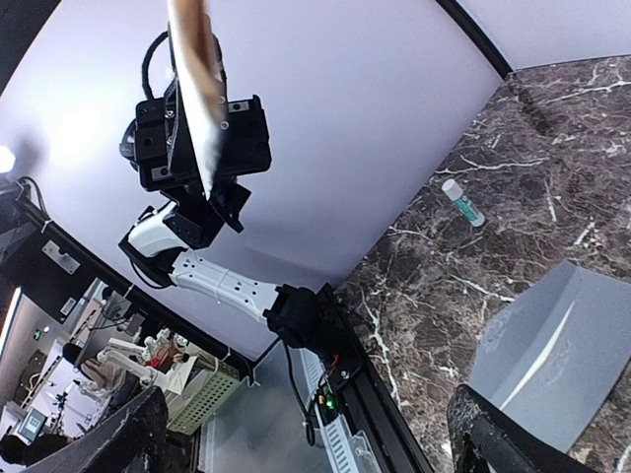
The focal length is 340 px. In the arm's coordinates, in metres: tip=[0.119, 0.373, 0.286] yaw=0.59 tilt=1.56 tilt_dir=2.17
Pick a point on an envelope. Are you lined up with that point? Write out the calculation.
Envelope: pixel (552, 345)
Where the gripper would land if it went straight down: below the picture
Offset right in the picture ≈ 0.075 m
Offset up in the picture ≈ 0.133 m
Picture right, in the arm's axes = (cos(yaw), sin(yaw)) = (cos(0.59), sin(0.59)) = (0.831, 0.556)
Picture up, in the arm's axes = (-sin(yaw), cos(yaw)) = (-0.556, 0.831)
Move = offset right × picture right + offset up × picture up = 0.075 × (0.831, 0.556) + 0.133 × (-0.556, 0.831) = (-0.012, 0.152) m
New position = tip + move = (0.119, 0.373) + (-0.012, 0.152) = (0.107, 0.525) m
Distance to move = √((-0.012)² + 0.152²) = 0.152 m
Lined up (within 0.02 m)? 0.152 ≥ 0.02, so no
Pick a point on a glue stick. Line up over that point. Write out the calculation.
Glue stick: pixel (463, 202)
Where the gripper would land if it went straight down: below the picture
Offset right in the picture ≈ 0.106 m
Offset up in the picture ≈ 0.378 m
Picture right, in the arm's axes = (cos(yaw), sin(yaw)) = (cos(0.59), sin(0.59)) = (0.831, 0.556)
Picture up, in the arm's axes = (-sin(yaw), cos(yaw)) = (-0.556, 0.831)
Move = offset right × picture right + offset up × picture up = 0.106 × (0.831, 0.556) + 0.378 × (-0.556, 0.831) = (-0.122, 0.373) m
New position = tip + move = (0.119, 0.373) + (-0.122, 0.373) = (-0.003, 0.746) m
Distance to move = √((-0.122)² + 0.373²) = 0.392 m
Lined up already (within 0.02 m)? 0.392 ≥ 0.02, so no
